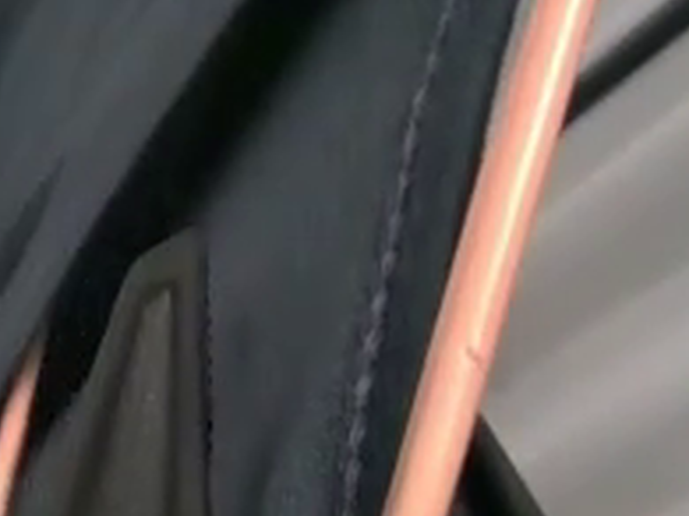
**What depth does the camera see the point at column 595, row 514 at?
[a] 145 cm
[b] 248 cm**
[a]

**What's the range from the camera to the point at column 634, row 355?
[a] 442 cm
[b] 143 cm
[c] 252 cm
[d] 82 cm**
[b]

**What distance is the point at column 666, row 429 from the camera at?
[a] 77 cm
[b] 247 cm
[c] 138 cm**
[c]

**Tell me the distance from the viewpoint to the point at column 634, row 189.
[a] 49 cm
[b] 145 cm
[c] 70 cm
[d] 101 cm**
[b]

**Estimate the distance that separates the point at column 666, row 429 and the point at column 634, row 189.
[a] 29 cm
[b] 18 cm
[c] 12 cm**
[a]

**Now find how far the point at column 634, row 355 is from the point at column 595, row 514.
[a] 14 cm
[b] 20 cm**
[b]

